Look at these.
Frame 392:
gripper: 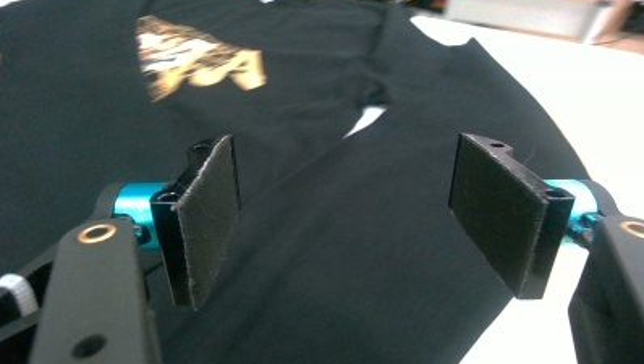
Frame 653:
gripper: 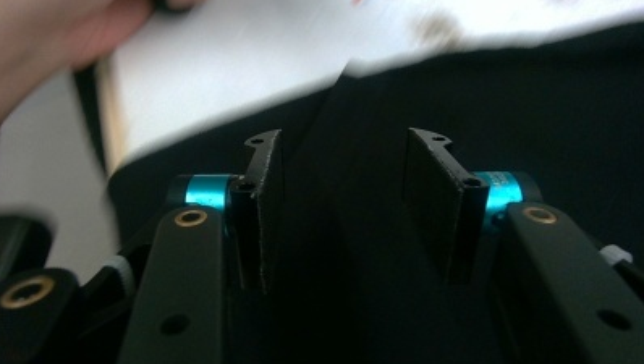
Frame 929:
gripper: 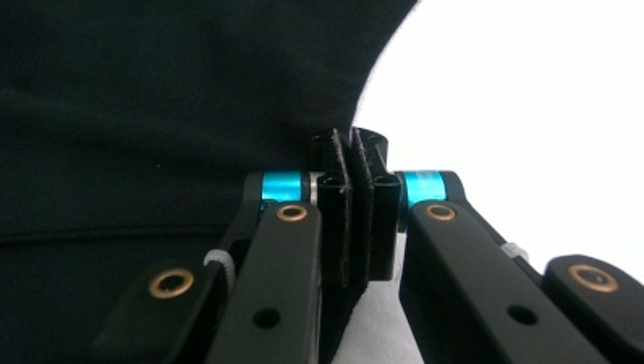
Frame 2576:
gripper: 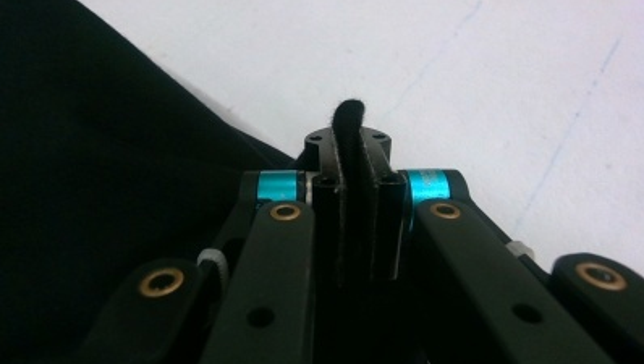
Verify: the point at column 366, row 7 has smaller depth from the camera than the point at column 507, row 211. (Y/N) N
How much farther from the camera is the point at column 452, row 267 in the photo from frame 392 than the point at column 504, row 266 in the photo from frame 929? 100 mm
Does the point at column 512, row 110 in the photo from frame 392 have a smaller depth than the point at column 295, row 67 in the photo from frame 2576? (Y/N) N
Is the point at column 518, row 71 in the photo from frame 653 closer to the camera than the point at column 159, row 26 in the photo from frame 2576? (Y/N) Y
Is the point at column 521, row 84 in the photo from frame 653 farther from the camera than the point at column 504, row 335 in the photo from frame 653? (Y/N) Y
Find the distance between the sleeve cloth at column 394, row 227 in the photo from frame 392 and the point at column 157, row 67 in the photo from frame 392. 260 mm
